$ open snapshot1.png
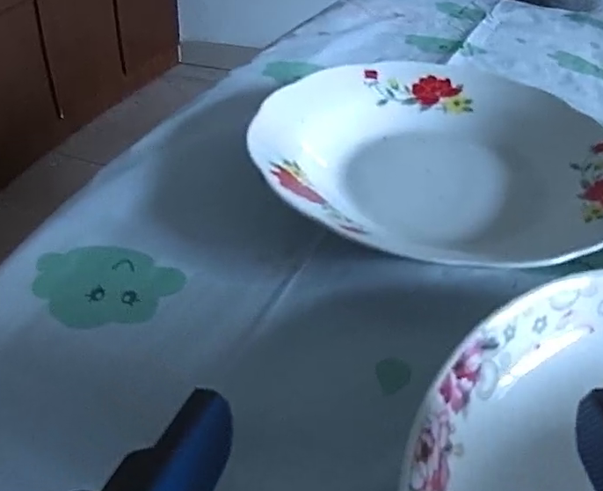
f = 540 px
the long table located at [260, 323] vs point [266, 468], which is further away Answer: The long table located at [260, 323].
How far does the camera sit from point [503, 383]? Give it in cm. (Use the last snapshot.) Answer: 14.8 cm.
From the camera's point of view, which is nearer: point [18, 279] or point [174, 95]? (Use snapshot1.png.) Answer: Point [18, 279].
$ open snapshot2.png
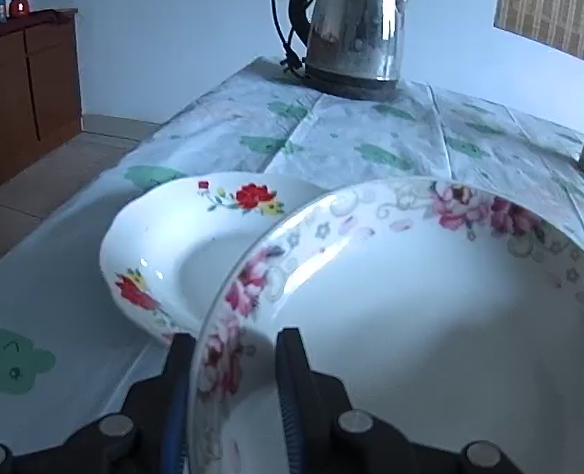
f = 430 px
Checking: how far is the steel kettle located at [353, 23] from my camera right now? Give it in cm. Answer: 58.1 cm.
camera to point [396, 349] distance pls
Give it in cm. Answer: 15.0 cm.
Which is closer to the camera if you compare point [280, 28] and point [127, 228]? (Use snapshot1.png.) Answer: Point [127, 228].
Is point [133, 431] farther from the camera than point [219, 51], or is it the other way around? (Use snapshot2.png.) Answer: Point [219, 51].
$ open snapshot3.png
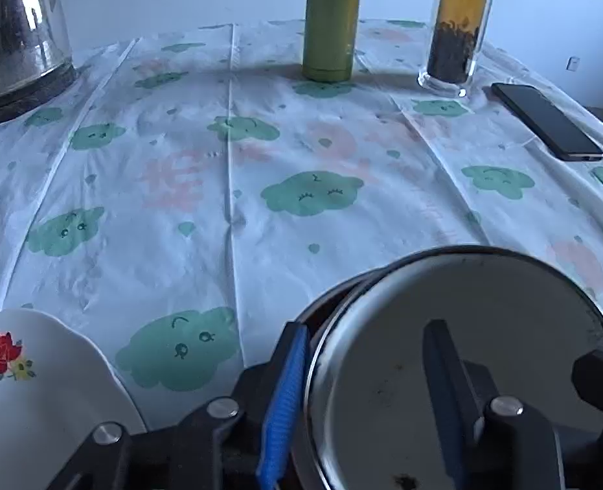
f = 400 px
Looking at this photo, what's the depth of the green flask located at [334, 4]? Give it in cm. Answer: 36.2 cm.
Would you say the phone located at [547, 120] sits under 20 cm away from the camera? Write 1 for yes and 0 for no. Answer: 0
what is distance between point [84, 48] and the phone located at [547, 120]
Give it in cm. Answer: 183.7 cm.
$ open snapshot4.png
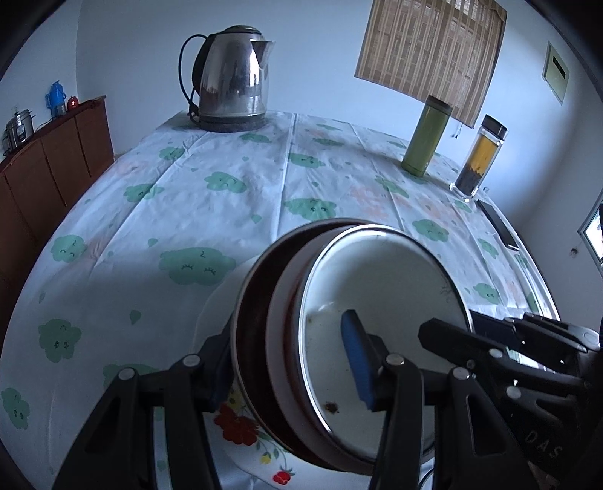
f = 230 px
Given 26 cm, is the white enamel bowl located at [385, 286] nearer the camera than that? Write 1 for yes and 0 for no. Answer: 1
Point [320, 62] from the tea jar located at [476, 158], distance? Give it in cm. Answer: 142.0 cm.
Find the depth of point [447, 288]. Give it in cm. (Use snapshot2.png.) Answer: 16.4 cm.
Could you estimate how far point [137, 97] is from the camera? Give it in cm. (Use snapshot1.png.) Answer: 219.4 cm.
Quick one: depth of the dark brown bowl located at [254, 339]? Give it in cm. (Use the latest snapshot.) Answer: 8.1 cm.
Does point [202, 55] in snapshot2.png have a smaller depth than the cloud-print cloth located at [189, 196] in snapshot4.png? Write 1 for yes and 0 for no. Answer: 0
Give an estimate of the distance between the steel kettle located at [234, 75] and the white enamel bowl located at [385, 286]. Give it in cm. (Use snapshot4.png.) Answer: 48.4 cm.
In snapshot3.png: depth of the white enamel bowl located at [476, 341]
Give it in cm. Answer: 13.2 cm.
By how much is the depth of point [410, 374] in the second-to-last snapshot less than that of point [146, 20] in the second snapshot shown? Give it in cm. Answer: 174.7 cm.
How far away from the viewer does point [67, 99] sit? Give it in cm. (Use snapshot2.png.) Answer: 208.2 cm.
